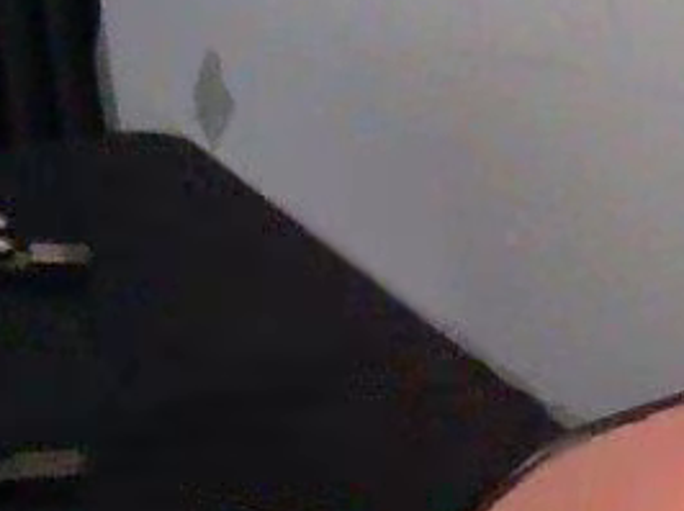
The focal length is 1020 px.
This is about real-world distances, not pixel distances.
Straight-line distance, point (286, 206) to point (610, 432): 47 centimetres.
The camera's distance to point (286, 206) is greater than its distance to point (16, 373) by 19 centimetres.
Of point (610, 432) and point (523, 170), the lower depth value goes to point (610, 432).
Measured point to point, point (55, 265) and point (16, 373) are 20 centimetres apart.
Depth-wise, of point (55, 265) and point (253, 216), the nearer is point (55, 265).
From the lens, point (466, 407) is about 50 centimetres away.
